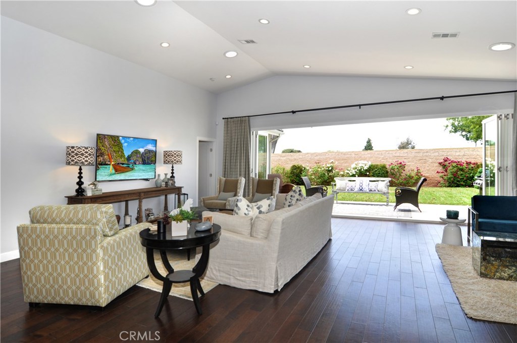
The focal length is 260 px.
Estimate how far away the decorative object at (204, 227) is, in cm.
247.1
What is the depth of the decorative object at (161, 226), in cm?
236.2
